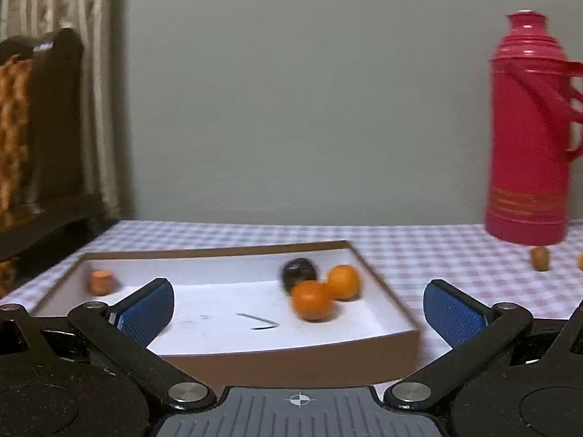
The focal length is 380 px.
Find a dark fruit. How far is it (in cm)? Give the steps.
Position in the image: (299, 272)
Edges: (280, 281), (314, 264)
Size in pixels = sqrt((314 - 280)**2 + (281 - 264)**2) = 38 px
Physical size ~ 4.0 cm
Distance = focal length * physical size / size in pixels = 380 * 4.0 / 38 = 40.0 cm
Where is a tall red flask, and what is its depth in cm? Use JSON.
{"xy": [532, 129], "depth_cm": 48.9}
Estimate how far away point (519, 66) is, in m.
0.47
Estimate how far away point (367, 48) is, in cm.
64.6
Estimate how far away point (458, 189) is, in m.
0.67
